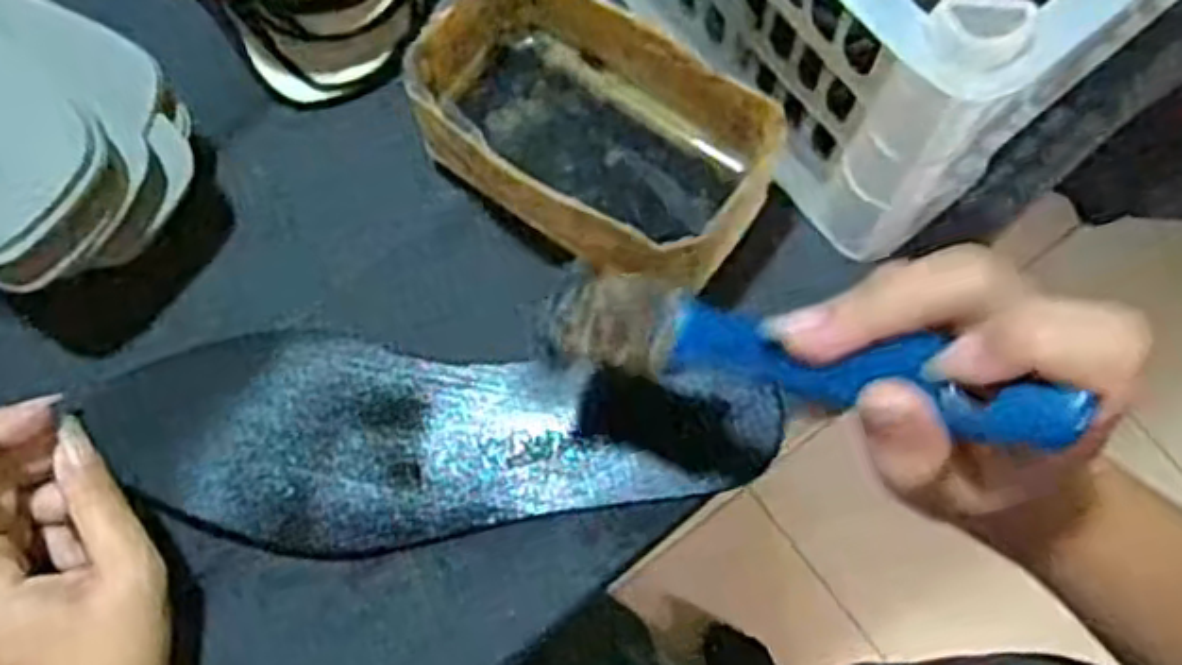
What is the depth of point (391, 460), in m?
0.398
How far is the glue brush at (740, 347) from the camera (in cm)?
29.0
